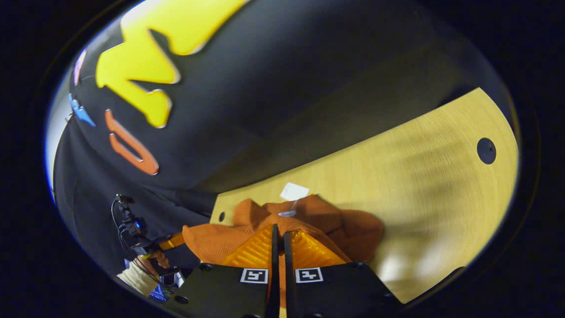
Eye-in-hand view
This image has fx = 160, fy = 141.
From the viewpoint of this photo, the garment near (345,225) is 24.2 centimetres away.
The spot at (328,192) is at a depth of 33.1 centimetres.
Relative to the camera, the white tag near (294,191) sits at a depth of 40.7 centimetres.
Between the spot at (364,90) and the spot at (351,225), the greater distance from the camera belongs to the spot at (351,225).
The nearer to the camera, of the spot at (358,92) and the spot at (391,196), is the spot at (358,92).
